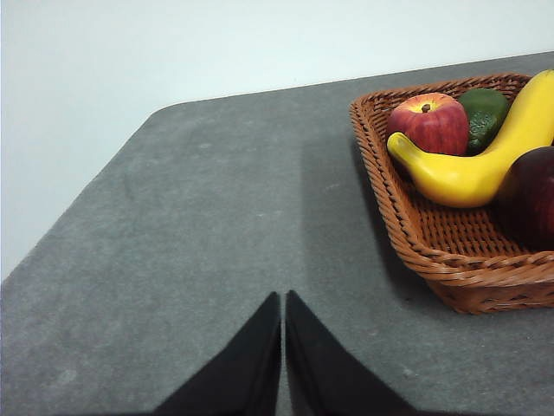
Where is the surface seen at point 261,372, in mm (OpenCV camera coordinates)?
(-5, 35, 84)

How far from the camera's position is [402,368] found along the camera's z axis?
0.22 meters

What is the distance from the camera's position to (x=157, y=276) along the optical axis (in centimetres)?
32.2

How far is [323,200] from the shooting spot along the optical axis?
0.38 meters

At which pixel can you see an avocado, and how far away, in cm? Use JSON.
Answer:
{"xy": [484, 115], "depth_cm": 35.4}

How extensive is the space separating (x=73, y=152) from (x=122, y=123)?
12.4 centimetres

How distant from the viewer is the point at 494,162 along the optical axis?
11.62 inches

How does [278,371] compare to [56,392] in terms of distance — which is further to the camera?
[56,392]

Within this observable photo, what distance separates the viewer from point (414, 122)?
0.33 m

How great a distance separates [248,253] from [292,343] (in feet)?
0.76

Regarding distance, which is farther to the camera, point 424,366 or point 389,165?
point 389,165

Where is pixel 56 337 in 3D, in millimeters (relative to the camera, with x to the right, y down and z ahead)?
(-162, 92, 282)

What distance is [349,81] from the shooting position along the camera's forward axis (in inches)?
27.08

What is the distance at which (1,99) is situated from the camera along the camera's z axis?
2.331 feet

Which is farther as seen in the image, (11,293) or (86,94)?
(86,94)

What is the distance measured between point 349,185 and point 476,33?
0.45 meters

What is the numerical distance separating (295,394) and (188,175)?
38.7 cm

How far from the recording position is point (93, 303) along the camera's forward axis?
0.30m
